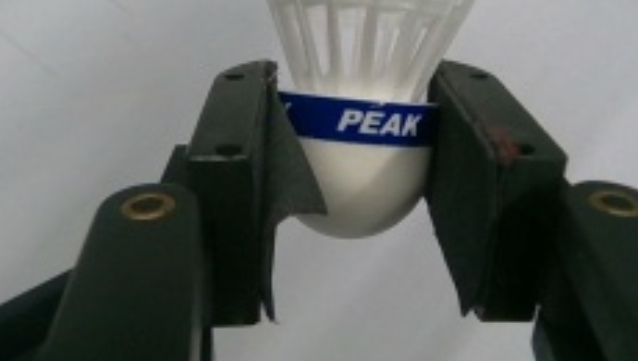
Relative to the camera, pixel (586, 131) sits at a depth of 20.1 centimeters.
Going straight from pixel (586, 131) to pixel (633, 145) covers 1.7 centimeters.
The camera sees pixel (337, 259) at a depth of 18.3 centimeters.
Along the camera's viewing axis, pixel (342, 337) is 17.8 centimeters out.
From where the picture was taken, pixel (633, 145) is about 20.2 centimeters away.
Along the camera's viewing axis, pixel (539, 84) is 20.4 centimeters out.
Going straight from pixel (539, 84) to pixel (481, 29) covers 2.8 centimeters.
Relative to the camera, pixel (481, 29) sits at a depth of 20.7 centimeters.
